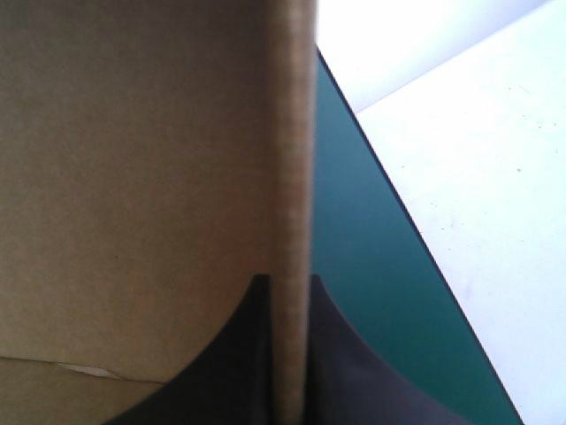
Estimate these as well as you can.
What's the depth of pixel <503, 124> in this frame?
about 11.1 inches

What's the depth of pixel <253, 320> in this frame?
about 3.7 inches

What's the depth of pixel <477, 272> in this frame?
about 11.2 inches

